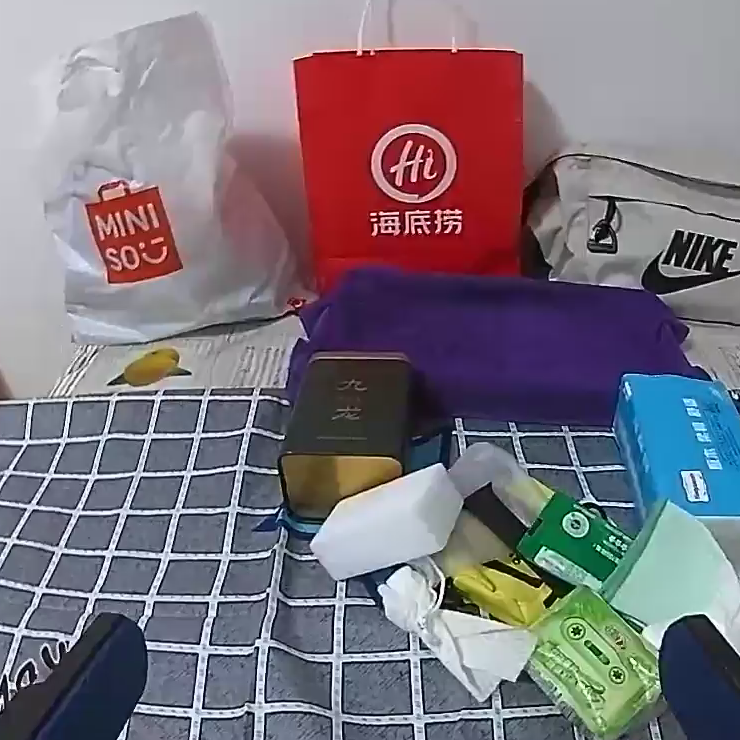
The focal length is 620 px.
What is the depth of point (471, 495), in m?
0.38
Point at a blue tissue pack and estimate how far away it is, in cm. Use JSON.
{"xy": [690, 450], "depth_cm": 37.1}
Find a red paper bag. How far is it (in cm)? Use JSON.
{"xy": [406, 134], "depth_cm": 55.6}
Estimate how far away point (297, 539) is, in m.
0.40
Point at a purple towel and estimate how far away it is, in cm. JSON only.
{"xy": [495, 347], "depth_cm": 57.6}
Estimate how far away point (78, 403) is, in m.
0.49
